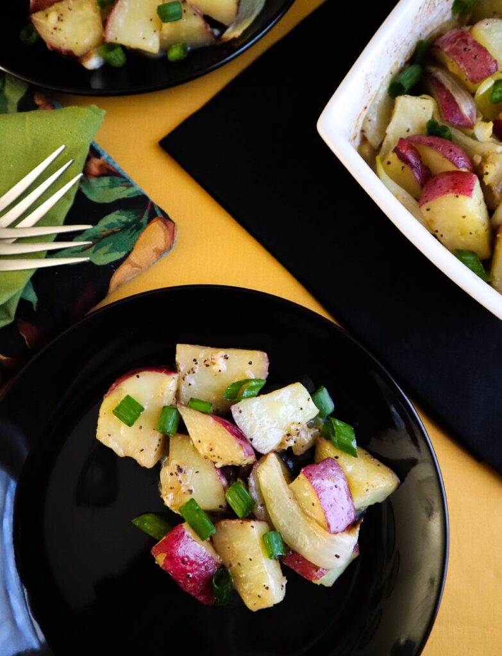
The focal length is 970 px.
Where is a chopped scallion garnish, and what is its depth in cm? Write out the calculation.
Position in the image: (152, 524)
Endpoints: (134, 518), (168, 531)
Size in the image = √((168 - 134)² + (531 - 518)²) = 36 px
Actual size ≈ 1.8 cm
Depth = focal length × actual size / size in the image = 970 × 1.8 / 36 = 48.5 cm
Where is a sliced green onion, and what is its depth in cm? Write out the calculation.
Position in the image: (243, 389)
Endpoints: (223, 396), (264, 381)
Size in the image = √((264 - 223)² + (396 - 381)²) = 44 px
Actual size ≈ 2.1 cm
Depth = focal length × actual size / size in the image = 970 × 2.1 / 44 = 46.3 cm
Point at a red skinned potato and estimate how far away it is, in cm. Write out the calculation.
Position in the image: (145, 426)
Endpoints: (123, 456), (152, 368)
Size in the image = √((152 - 123)² + (456 - 368)²) = 93 px
Actual size ≈ 4.4 cm
Depth = focal length × actual size / size in the image = 970 × 4.4 / 93 = 45.9 cm
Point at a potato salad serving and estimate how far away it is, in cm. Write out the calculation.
Position in the image: (243, 475)
Endpoints: (128, 373), (345, 567)
Size in the image = √((345 - 128)² + (567 - 373)²) = 291 px
Actual size ≈ 13.7 cm
Depth = focal length × actual size / size in the image = 970 × 13.7 / 291 = 45.7 cm
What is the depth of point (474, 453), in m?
0.487
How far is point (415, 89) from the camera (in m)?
0.495
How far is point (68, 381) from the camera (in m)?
0.480
